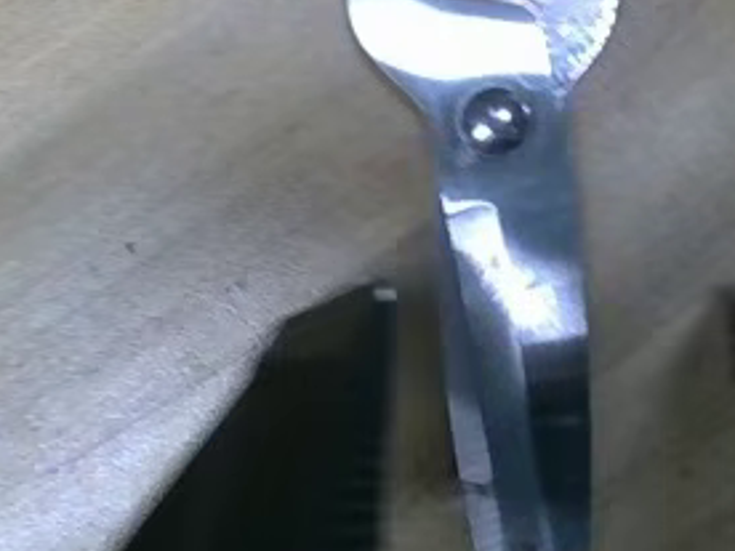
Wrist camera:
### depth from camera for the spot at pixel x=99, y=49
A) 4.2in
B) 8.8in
A

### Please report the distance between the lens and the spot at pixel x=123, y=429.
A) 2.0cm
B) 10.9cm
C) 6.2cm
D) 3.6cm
B

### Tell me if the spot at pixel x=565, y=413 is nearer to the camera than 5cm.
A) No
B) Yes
A

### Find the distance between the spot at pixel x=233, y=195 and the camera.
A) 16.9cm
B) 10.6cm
B

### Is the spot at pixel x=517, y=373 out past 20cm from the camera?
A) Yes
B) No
B

